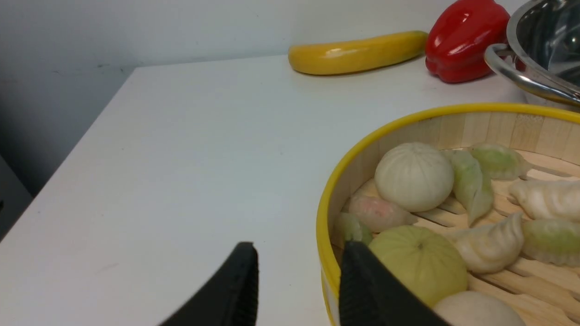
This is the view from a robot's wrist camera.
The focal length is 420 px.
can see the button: no
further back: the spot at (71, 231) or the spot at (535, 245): the spot at (71, 231)
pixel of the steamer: (456, 127)
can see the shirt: no
